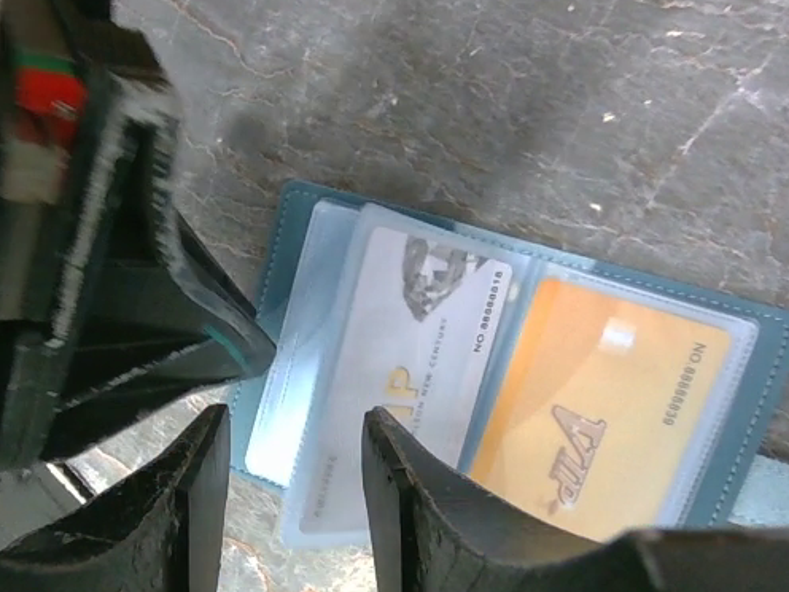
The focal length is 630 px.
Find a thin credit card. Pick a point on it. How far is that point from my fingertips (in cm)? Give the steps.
Where the fingertips would meet: at (293, 421), depth ≈ 14.9 cm
Thin credit card: at (611, 377), depth ≈ 18.4 cm
Ahead = object depth - fingertip depth = 18.4 - 14.9 = 3.5 cm
Right of the fingertips ≈ 9.4 cm
Down from the fingertips ≈ -0.9 cm
Straight-line distance = sqrt(ahead^2 + right^2 + down^2) = sqrt(3.5^2 + 9.4^2 + (-0.9)^2) = 10.1 cm
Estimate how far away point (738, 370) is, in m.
0.179
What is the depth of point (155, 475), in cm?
10.2
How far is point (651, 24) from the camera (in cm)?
17.7
